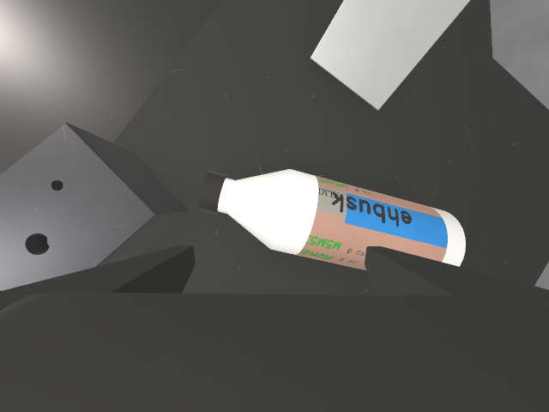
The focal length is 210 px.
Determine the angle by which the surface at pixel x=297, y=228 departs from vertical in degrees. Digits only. 71
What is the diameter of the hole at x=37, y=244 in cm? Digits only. 1
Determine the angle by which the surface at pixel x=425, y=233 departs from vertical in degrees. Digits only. 76
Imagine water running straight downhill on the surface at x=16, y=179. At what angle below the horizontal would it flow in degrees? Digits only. 0
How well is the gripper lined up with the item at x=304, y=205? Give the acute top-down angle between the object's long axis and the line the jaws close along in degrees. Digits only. 14
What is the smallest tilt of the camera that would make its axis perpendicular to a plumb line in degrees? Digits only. 83
